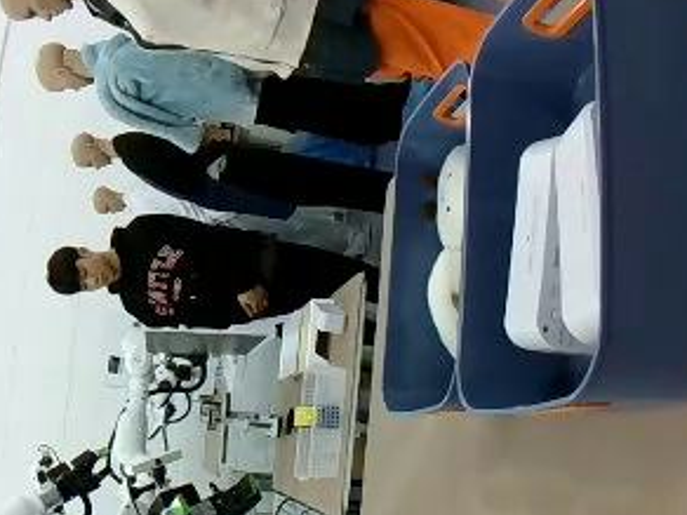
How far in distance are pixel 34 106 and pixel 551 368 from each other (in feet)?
14.751

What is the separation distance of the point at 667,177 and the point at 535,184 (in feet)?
0.367

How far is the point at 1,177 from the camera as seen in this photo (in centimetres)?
442.4

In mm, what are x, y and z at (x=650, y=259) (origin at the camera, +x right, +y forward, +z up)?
(157, 417, 2)

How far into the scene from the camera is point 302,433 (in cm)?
233.0

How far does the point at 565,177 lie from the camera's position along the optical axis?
49.2cm

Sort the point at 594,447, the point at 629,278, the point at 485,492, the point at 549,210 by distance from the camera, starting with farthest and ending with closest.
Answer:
1. the point at 485,492
2. the point at 594,447
3. the point at 549,210
4. the point at 629,278

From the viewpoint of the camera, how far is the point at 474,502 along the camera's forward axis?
766 mm

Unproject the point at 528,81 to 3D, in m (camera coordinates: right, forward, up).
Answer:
(0.143, 0.642, 0.137)

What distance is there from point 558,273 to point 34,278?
167.48 inches

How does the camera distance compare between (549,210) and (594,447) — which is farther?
(594,447)

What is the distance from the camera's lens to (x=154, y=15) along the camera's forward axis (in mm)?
1954

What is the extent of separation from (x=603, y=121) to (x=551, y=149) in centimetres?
9.3

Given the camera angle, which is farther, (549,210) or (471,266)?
(471,266)

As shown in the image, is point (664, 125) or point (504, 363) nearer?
point (664, 125)

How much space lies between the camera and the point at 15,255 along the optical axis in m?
4.363

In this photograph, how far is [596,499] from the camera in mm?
552

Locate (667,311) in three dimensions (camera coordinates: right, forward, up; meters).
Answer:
(0.166, 0.415, -0.023)

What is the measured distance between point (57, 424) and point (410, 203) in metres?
3.881

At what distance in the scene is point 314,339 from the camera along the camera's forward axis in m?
2.359

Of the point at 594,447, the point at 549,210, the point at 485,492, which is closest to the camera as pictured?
the point at 549,210

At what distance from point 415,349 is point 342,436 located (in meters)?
1.236

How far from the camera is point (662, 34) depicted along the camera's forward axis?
0.455 metres
